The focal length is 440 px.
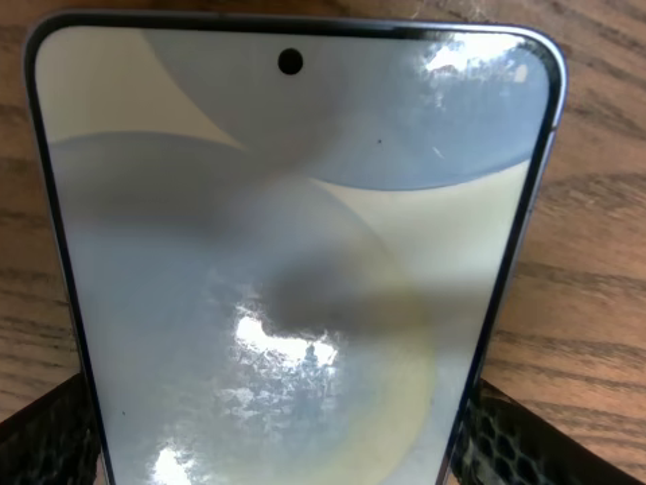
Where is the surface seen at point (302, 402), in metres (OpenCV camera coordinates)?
(-0.004, 0.030, 0.083)

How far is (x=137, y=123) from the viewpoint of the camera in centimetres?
5.9

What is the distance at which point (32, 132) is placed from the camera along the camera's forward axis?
68mm

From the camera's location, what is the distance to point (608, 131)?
75mm

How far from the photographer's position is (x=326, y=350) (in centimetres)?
7.8

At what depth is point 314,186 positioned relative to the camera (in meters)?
0.065

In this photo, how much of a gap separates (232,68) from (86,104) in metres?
0.021

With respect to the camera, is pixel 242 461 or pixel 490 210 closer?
pixel 490 210

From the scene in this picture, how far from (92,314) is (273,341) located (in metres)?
0.032

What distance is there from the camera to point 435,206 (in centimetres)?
6.7

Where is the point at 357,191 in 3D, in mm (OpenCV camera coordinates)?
(5, -7, 65)

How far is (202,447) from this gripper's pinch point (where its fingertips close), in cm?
1.9

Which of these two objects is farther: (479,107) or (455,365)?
(455,365)

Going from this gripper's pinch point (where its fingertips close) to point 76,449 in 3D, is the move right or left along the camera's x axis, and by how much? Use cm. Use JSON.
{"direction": "left", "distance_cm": 3.7}

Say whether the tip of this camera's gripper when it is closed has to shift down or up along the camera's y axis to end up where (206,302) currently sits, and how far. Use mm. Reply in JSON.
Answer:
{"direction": "up", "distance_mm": 24}

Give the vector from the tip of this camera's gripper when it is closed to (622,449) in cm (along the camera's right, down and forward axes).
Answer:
(8.0, 1.5, 1.4)

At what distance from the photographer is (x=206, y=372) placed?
79 mm

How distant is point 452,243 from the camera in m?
0.070

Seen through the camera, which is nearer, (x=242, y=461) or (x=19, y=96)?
(x=19, y=96)

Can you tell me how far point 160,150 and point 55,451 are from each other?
0.183 ft

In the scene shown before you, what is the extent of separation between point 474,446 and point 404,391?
0.019 m

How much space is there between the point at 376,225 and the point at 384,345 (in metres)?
0.023

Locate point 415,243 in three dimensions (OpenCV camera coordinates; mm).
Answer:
(14, 0, 70)

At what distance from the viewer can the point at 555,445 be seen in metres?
0.068

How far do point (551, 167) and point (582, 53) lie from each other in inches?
0.70
